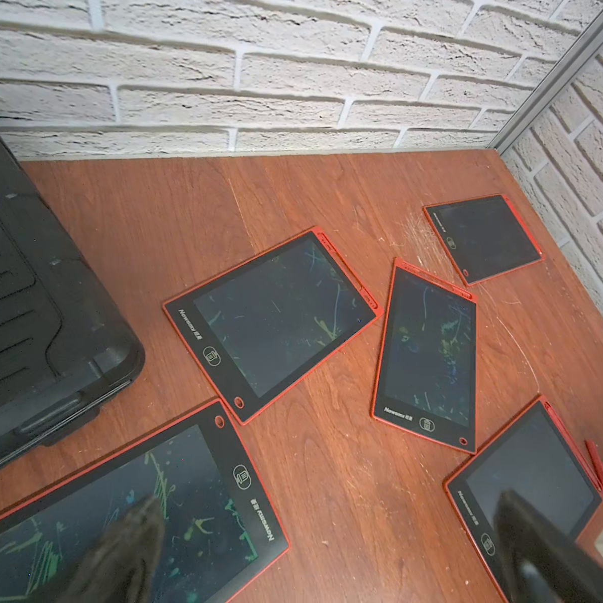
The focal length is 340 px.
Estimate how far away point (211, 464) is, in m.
0.308
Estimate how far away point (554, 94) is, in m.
0.623
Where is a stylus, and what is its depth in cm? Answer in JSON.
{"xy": [602, 472], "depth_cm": 46.2}
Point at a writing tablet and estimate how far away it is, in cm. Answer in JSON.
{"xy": [261, 323], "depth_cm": 37.8}
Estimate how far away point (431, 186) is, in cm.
59.2
